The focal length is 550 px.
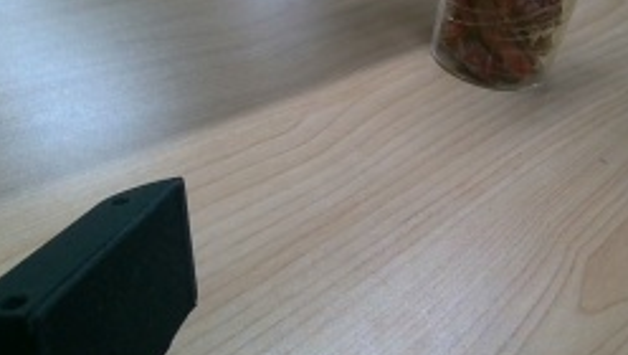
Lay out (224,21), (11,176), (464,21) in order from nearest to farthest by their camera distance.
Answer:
(11,176), (464,21), (224,21)

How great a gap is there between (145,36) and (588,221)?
228mm

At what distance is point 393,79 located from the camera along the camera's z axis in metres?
0.276

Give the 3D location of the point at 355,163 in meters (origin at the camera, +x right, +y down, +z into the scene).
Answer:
(0.018, -0.006, 0.224)

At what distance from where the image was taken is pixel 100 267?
7.6cm

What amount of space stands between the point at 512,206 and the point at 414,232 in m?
0.044

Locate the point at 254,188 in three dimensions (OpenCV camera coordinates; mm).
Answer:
(-21, 4, 209)

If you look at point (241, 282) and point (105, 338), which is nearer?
point (105, 338)

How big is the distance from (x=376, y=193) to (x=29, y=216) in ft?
0.383

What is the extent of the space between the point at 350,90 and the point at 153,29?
4.35 inches

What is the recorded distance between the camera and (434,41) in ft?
0.964

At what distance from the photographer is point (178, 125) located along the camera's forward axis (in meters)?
0.236

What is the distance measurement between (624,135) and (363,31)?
15.2 centimetres

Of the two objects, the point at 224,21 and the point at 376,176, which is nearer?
the point at 376,176

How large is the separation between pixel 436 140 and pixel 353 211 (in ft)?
0.197

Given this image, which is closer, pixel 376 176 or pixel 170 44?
pixel 376 176

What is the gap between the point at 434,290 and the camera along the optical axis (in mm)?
177

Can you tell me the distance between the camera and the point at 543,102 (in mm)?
269

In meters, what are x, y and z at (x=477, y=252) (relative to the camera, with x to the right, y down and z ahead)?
(0.058, 0.027, 0.190)

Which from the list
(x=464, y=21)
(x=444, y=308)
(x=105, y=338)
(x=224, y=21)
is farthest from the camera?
(x=224, y=21)

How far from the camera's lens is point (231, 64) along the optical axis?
276 millimetres

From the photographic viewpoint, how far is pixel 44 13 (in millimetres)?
302

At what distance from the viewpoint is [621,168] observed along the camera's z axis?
0.757ft
